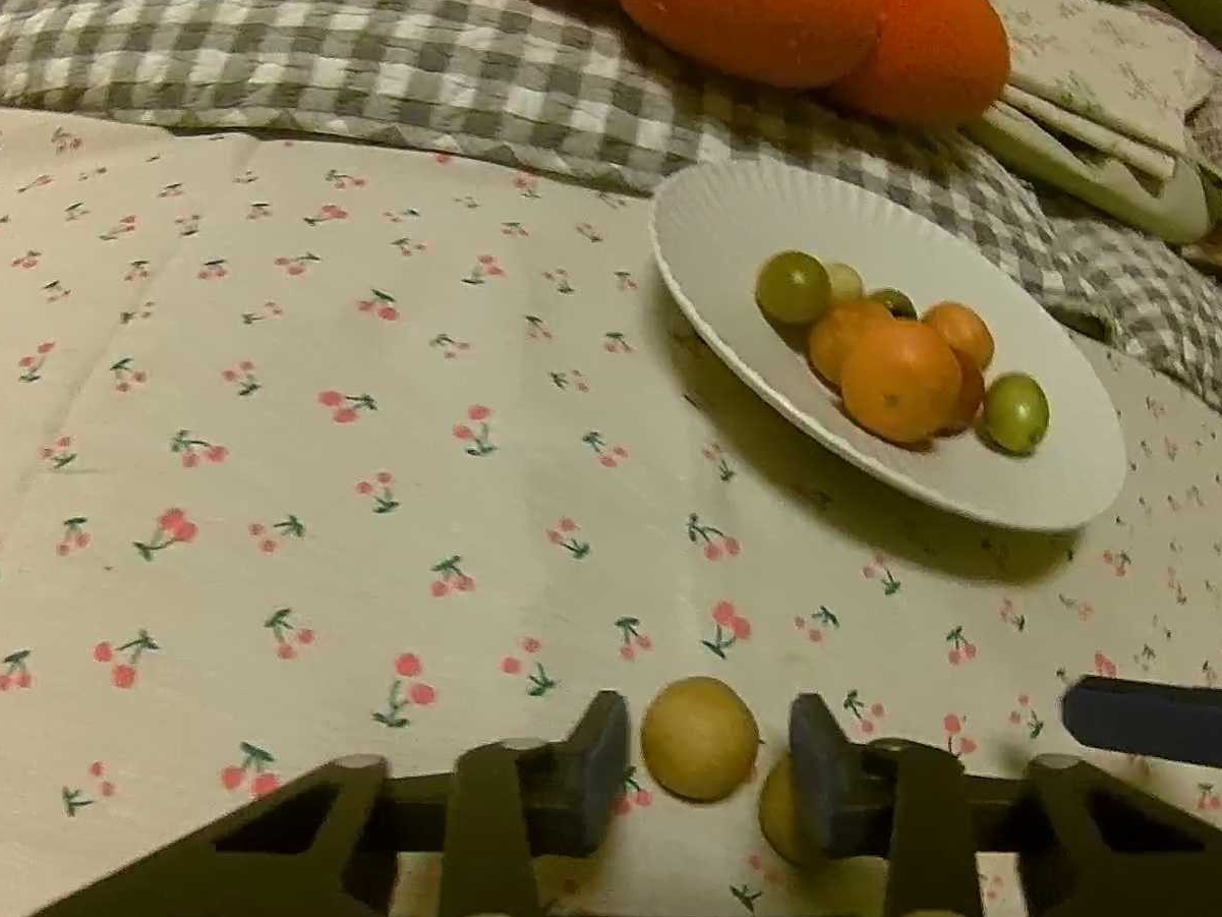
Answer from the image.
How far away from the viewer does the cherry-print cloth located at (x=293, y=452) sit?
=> 7.3 inches from the camera.
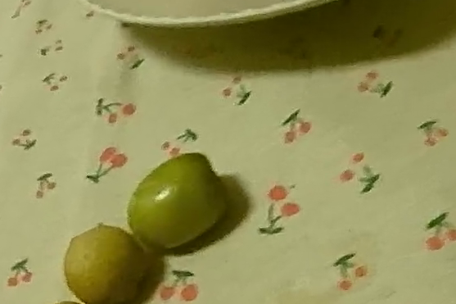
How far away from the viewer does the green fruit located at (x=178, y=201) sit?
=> 7.8 inches from the camera.
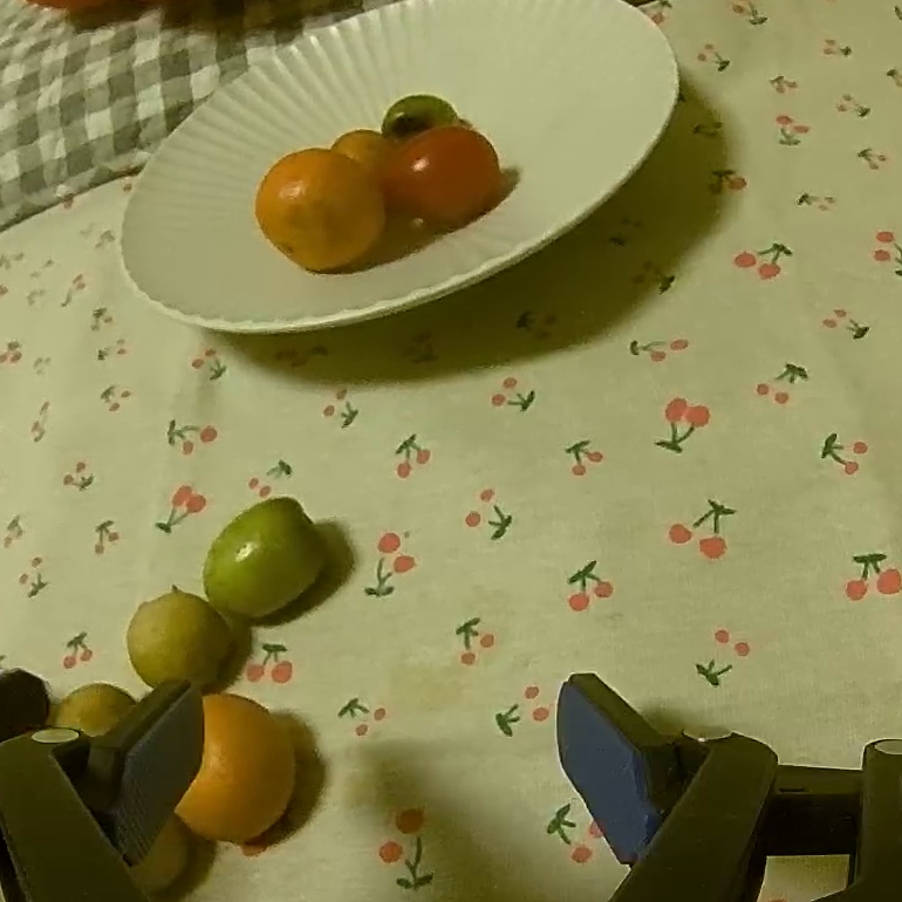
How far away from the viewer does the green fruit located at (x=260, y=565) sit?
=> 8.9 inches from the camera.
